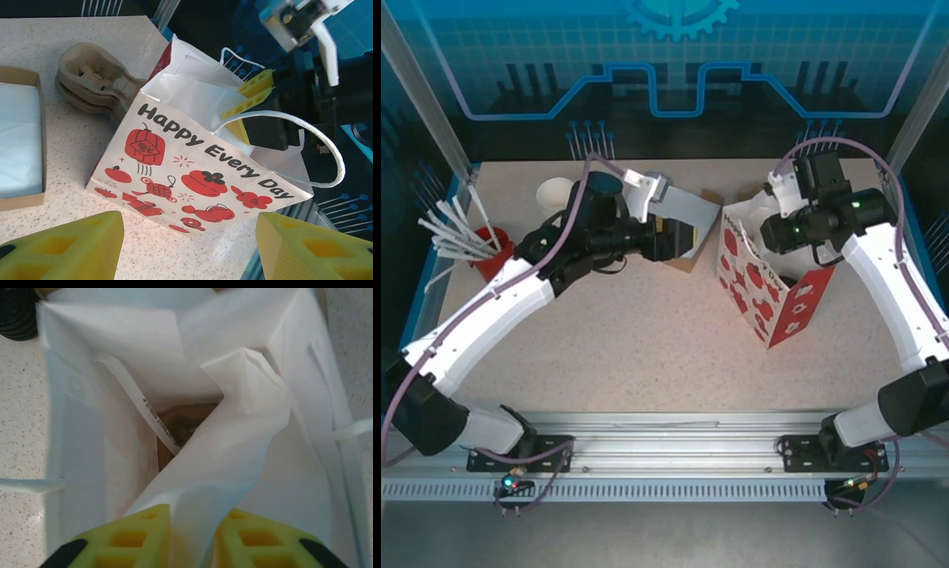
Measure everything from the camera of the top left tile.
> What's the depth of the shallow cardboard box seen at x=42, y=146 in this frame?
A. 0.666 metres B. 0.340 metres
B.
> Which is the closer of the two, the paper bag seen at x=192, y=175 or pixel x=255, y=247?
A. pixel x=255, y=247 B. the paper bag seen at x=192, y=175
B.
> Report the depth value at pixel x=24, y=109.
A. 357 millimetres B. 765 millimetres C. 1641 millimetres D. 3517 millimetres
A.
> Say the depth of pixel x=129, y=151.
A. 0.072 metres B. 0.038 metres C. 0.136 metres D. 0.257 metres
D.
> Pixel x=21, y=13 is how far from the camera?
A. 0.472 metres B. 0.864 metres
A.
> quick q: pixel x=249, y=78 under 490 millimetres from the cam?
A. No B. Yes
A.
